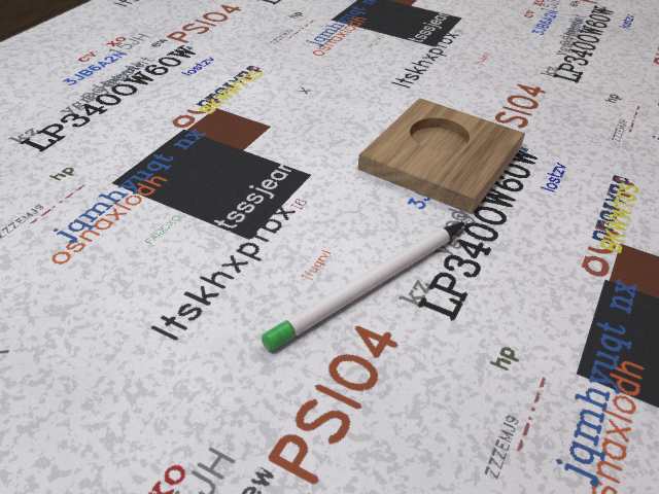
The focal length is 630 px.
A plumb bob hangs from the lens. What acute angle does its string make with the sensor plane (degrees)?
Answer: 43
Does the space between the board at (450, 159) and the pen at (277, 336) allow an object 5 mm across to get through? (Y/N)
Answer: Y
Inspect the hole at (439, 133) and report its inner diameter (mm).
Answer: 33
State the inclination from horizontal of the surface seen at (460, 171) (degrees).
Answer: 0
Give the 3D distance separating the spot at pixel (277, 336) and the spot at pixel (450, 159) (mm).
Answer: 145
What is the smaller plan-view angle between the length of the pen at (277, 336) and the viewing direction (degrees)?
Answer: 48
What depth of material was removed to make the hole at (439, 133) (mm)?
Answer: 6
